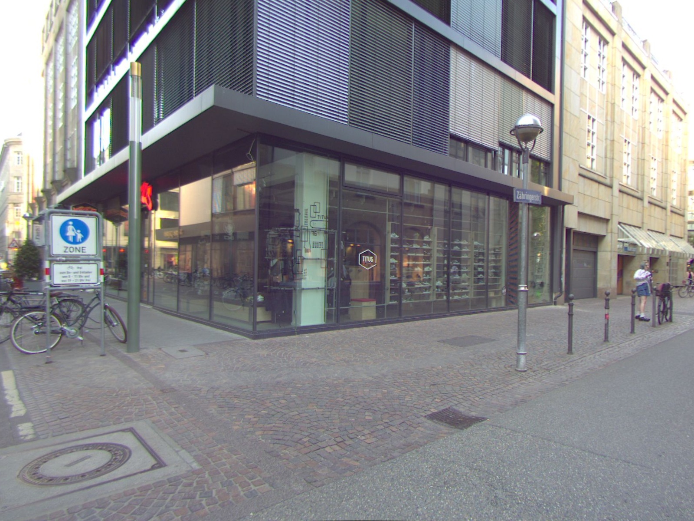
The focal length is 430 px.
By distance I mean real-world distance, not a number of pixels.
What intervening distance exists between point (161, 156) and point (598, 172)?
19.4 metres

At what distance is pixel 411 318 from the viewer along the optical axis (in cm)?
1080

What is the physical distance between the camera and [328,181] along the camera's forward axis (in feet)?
30.8

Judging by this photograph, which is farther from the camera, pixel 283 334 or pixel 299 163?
pixel 299 163

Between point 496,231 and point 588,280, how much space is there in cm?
1037

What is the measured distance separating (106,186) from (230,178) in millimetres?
6564

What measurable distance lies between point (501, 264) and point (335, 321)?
24.7 feet

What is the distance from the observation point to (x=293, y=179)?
9589 mm

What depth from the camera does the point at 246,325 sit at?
8.45m

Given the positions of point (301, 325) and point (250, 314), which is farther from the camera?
point (250, 314)

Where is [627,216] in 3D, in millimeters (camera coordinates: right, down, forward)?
(15715, -2342, 23285)

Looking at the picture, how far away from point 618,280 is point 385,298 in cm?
2110

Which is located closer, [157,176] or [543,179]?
[157,176]

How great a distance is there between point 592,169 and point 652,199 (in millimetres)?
10481

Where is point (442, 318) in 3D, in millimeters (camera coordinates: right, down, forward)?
(2529, 1465, 11180)

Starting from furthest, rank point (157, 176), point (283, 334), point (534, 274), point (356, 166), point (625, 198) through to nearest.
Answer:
point (625, 198) → point (534, 274) → point (157, 176) → point (356, 166) → point (283, 334)

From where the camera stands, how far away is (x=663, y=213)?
28005 millimetres

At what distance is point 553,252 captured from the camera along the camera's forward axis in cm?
1664

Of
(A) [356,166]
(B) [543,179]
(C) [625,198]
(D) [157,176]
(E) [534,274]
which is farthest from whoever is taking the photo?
(C) [625,198]

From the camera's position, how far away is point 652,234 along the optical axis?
24.9 meters

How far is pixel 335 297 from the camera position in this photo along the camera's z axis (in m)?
9.62

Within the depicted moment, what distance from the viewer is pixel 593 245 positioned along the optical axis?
21.4 metres

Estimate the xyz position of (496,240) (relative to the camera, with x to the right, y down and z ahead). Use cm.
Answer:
(520, -68, 1468)
